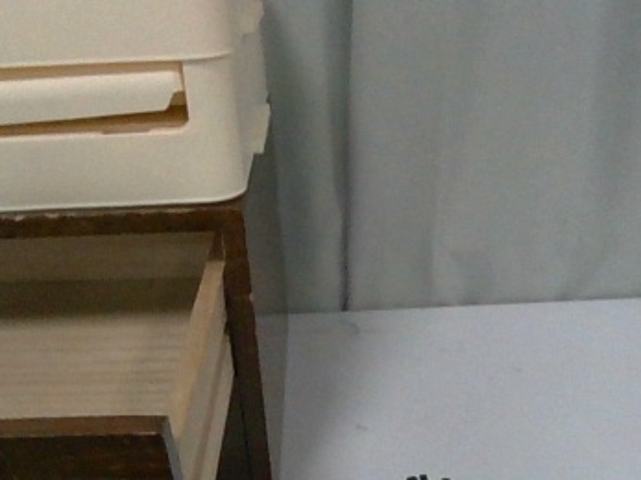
- Depth order question: does pixel 619,431 come after pixel 479,348 going away from the camera? Answer yes or no.
= No
- Depth order question: does pixel 599,296 come after pixel 503,8 going away from the camera? Answer yes or no.
= Yes
- Depth order question: does pixel 200,115 come after pixel 551,383 going away from the camera? Answer yes or no.
= No
- what is distance of pixel 95,335 to the camera
I need it in metres. Just the number.
= 0.399
- From pixel 479,348, how far is pixel 200,115 in metres? Just the number.
= 0.385
